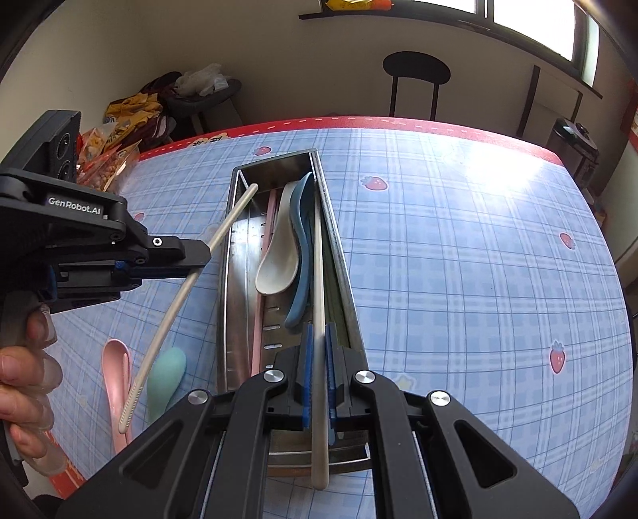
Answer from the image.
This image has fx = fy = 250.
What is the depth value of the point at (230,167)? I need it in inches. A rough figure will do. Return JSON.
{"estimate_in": 13}

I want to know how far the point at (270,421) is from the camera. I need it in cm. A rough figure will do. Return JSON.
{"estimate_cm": 6}

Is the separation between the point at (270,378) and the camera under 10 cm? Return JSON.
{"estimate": true}

